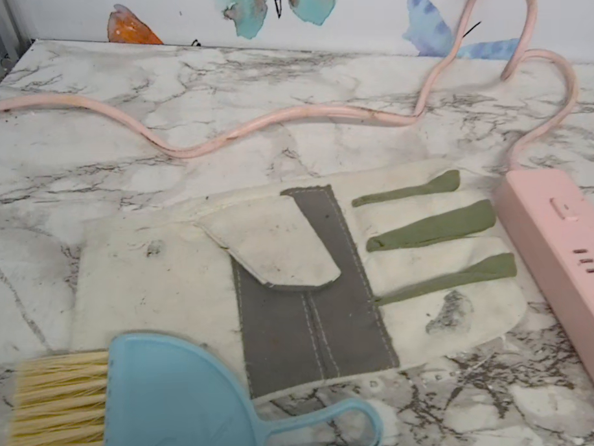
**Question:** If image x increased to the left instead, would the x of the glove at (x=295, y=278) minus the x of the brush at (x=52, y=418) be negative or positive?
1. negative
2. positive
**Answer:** 1

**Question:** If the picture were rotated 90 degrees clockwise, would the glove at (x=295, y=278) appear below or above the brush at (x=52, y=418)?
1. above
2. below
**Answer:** 2

